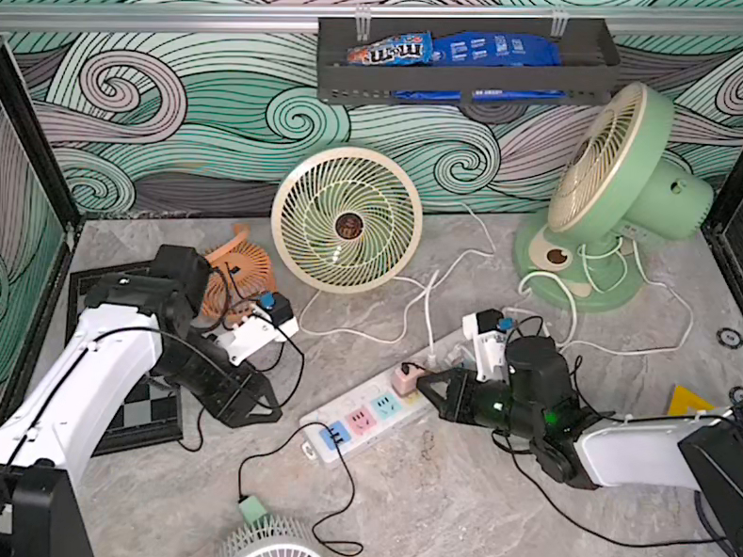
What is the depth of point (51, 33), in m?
1.010
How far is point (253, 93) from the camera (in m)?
1.088
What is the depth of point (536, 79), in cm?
91.1
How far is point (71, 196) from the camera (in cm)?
123.5
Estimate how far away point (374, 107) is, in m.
1.091
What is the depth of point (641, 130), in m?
0.873
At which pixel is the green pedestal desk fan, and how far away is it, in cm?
(622, 183), 87.1 cm
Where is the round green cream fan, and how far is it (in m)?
(345, 219), 1.034 m
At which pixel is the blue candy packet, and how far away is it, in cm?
(451, 50), 94.3 cm
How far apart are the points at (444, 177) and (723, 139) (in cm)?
46.9
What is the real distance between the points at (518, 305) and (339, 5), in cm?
53.6
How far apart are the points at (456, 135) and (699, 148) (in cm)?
41.5
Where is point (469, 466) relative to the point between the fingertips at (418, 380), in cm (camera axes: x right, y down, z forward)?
7.0, 11.8, 0.8
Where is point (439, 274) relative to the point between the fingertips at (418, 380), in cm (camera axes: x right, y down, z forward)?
5.2, -14.2, 21.8
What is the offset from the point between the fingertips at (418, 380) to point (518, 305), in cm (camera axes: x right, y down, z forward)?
17.6, -9.2, 18.4
